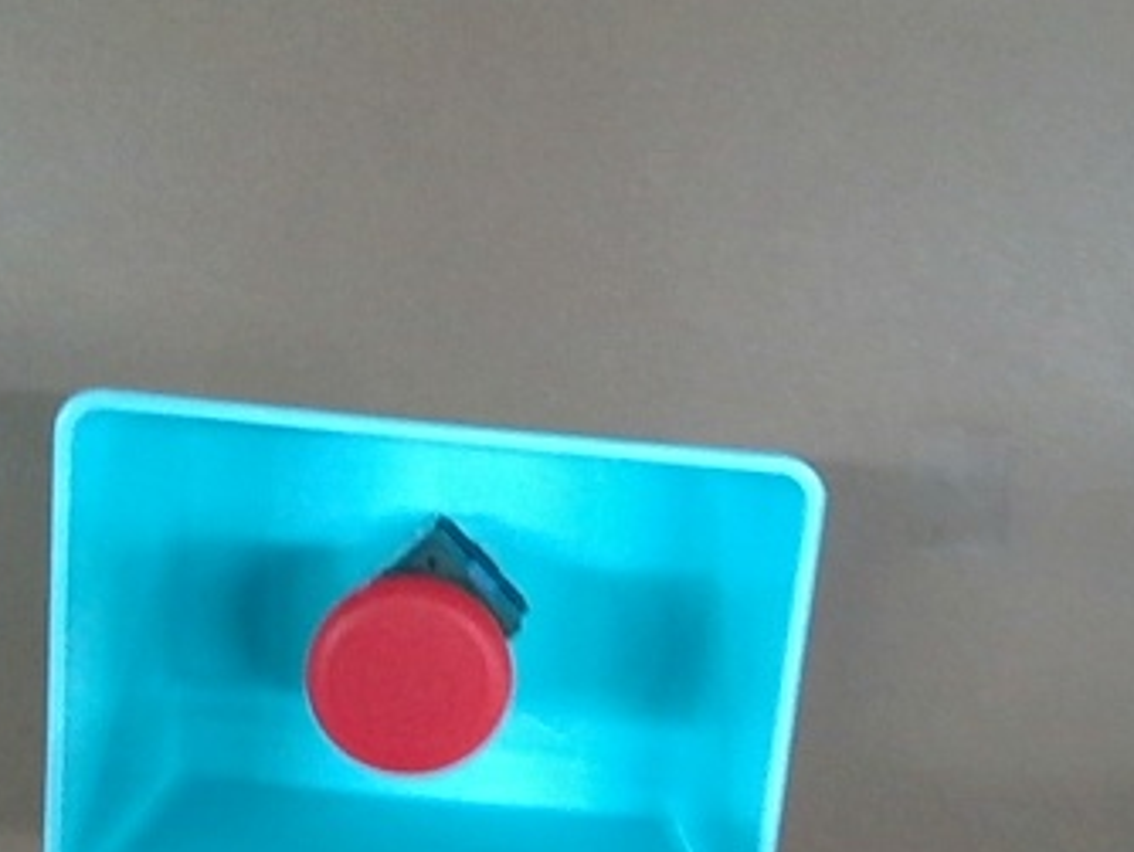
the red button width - 3.9 cm
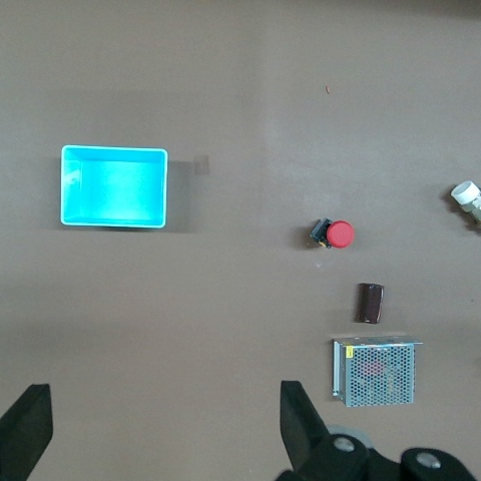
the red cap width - 4.0 cm
